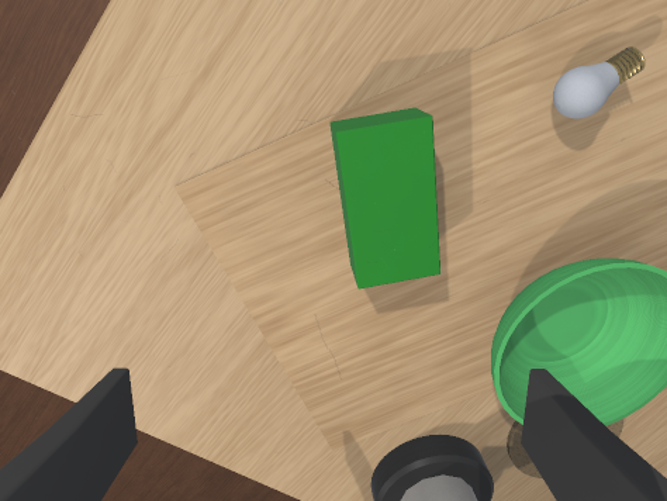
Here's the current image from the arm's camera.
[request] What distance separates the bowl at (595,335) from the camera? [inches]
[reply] Somewhere near 12.1 inches.
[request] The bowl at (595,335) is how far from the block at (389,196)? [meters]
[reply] They're about 0.191 meters apart.
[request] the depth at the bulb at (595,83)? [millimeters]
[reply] It's roughly 217 millimeters from the lens.
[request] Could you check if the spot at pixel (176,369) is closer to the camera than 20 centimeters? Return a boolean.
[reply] false
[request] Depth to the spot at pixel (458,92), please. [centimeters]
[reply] 23.5 centimeters or so.
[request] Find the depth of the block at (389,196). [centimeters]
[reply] That's 22.1 centimeters.
